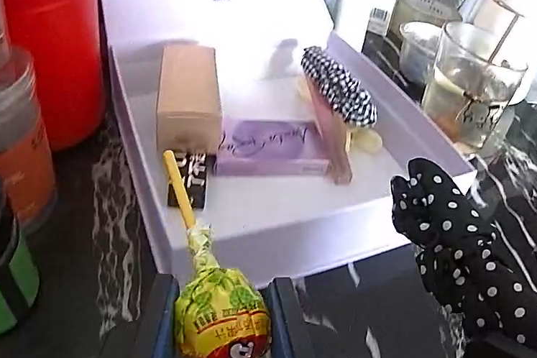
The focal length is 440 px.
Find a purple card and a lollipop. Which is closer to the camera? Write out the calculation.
Purple card: at (254, 146), depth ≈ 33.5 cm
Lollipop: at (221, 324), depth ≈ 10.2 cm
Comparison: 10.2 < 33.5
Answer: lollipop
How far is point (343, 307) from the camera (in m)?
0.261
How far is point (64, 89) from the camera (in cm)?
30.8
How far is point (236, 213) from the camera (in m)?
0.306
